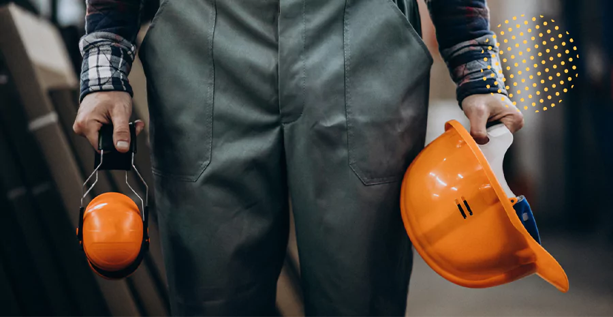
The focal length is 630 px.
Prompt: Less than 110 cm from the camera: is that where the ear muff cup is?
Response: yes

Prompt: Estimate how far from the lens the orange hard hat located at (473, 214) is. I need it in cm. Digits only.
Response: 78

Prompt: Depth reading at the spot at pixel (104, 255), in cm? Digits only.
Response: 80

